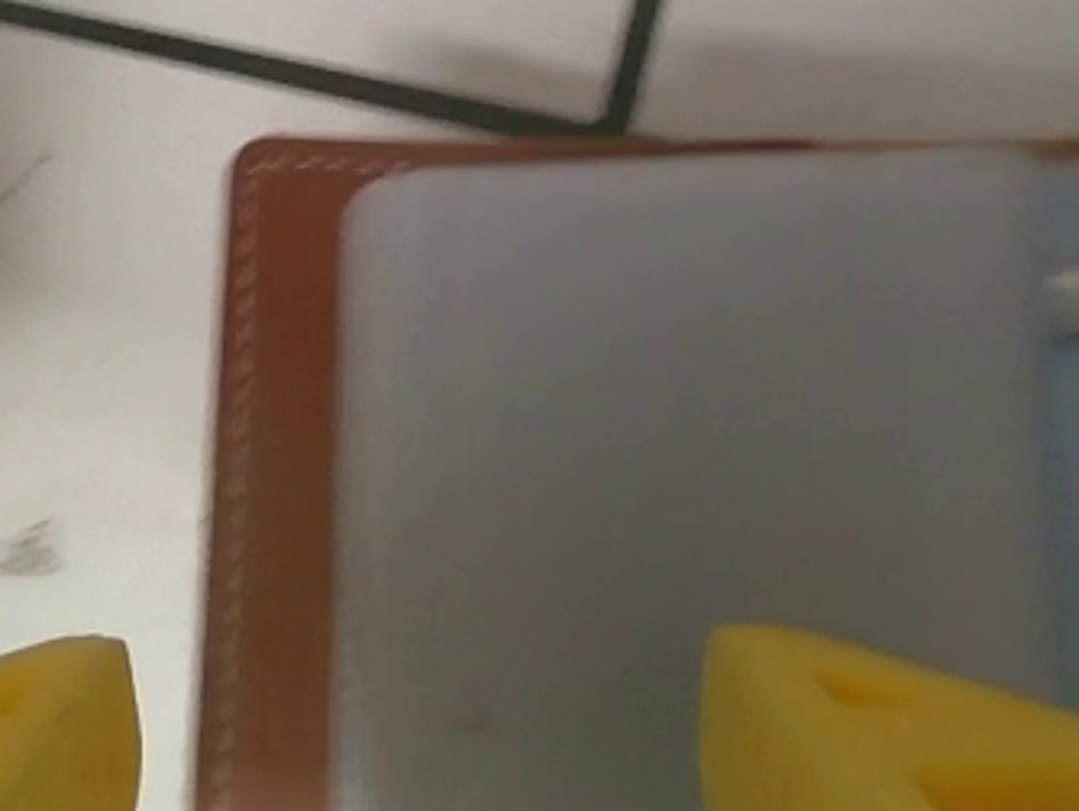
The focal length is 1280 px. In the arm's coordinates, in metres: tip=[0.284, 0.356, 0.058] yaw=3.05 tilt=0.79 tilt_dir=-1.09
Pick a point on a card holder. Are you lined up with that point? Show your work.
Card holder: pixel (237, 570)
Going straight down, the gripper lands at: (627, 621)
Offset right in the picture ≈ -0.026 m
Offset up in the picture ≈ 0.007 m
Picture right, in the arm's axes = (cos(yaw), sin(yaw)) = (cos(3.05), sin(3.05)) = (-0.996, 0.091)
Picture up, in the arm's axes = (-sin(yaw), cos(yaw)) = (-0.091, -0.996)
Move = offset right · picture right + offset up · picture up = -0.026 · (-0.996, 0.091) + 0.007 · (-0.091, -0.996) = (0.025, -0.009) m
Target = tip + move = (0.284, 0.356) + (0.025, -0.009) = (0.309, 0.347) m
Length of the move = √(0.025² + (-0.009)²) = 0.027 m
Lined up (within 0.02 m)? 0.027 ≥ 0.02, so no
